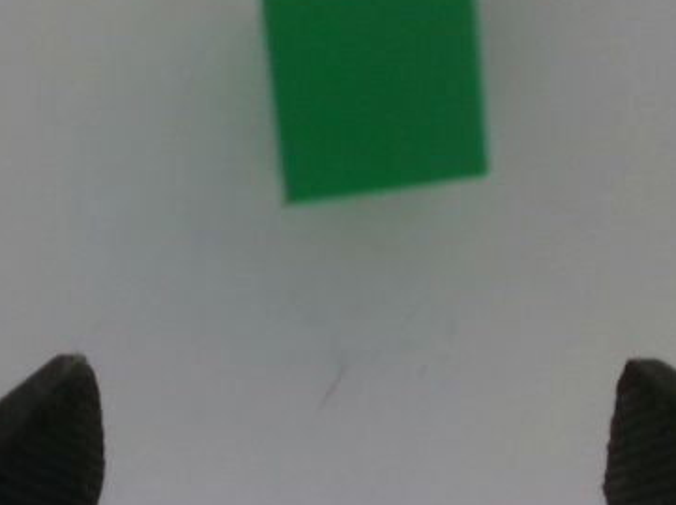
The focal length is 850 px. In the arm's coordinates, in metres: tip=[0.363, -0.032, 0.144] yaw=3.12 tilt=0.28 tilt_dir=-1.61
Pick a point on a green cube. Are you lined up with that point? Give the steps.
Green cube: pixel (371, 79)
Spot straight below the gripper: (332, 264)
Gap right in the image ≈ 0.007 m
Gap up in the image ≈ 0.051 m
Image right, in the arm's axes = (cos(yaw), sin(yaw)) = (cos(3.12), sin(3.12)) = (-1.000, 0.022)
Image up, in the arm's axes = (-sin(yaw), cos(yaw)) = (-0.022, -1.000)
Move = gap right · image right + gap up · image up = 0.007 · (-1.000, 0.022) + 0.051 · (-0.022, -1.000) = (-0.008, -0.051) m
Goal = tip + move = (0.363, -0.032) + (-0.008, -0.051) = (0.355, -0.083) m
Distance to move = √((-0.008)² + (-0.051)²) = 0.052 m
Lined up (within 0.02 m)? 0.052 ≥ 0.02, so no
